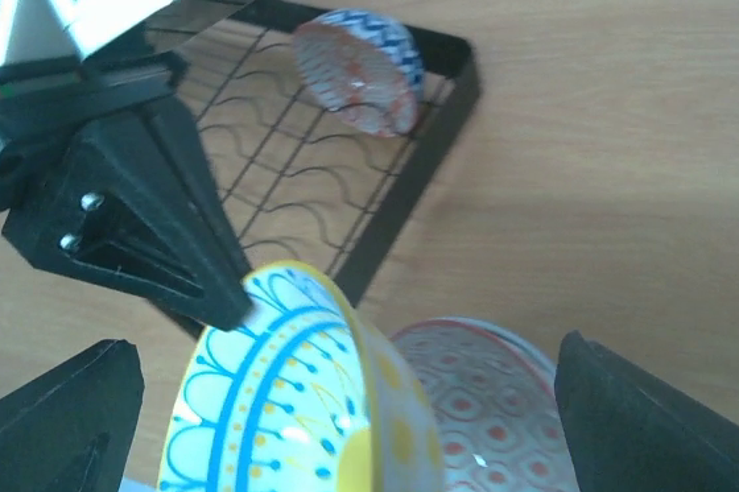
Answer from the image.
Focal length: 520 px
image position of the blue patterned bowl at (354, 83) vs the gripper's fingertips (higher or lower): Higher
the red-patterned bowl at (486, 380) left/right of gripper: Right
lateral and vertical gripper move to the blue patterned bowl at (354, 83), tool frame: 0.003 metres right, 0.047 metres down
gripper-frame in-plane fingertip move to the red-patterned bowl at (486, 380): 0.067 metres right, 0.123 metres down
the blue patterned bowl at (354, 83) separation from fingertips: 0.385 metres
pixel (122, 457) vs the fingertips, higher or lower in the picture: Lower
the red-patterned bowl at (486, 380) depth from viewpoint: 0.252 metres
